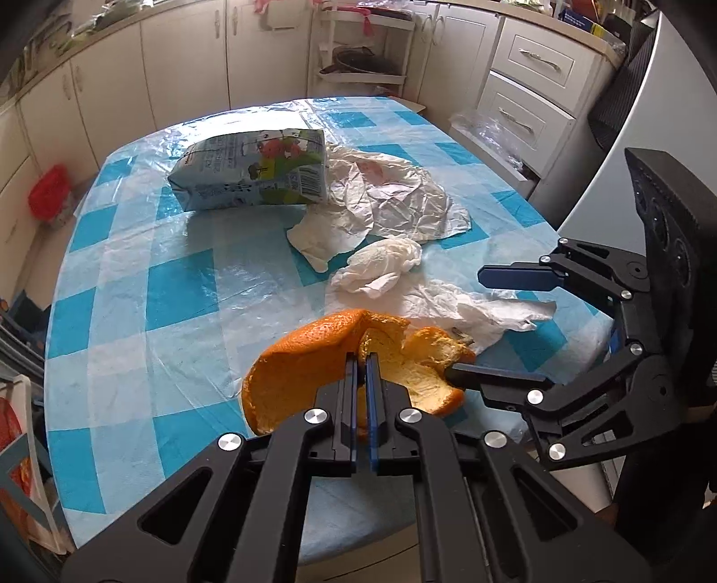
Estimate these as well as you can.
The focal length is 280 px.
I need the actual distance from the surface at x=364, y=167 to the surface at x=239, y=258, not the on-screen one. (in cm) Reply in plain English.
~13.4 cm
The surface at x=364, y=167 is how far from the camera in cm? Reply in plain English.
It's 23.0 cm away.
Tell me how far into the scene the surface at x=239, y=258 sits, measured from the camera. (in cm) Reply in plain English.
I'd estimate 18.0 cm.
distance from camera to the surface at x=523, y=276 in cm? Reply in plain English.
Approximately 15.5 cm.
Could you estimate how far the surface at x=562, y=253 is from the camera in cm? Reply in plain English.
Looks like 15.4 cm.
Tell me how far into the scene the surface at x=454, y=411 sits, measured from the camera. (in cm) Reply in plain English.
The camera is 13.5 cm from the surface at x=454, y=411.
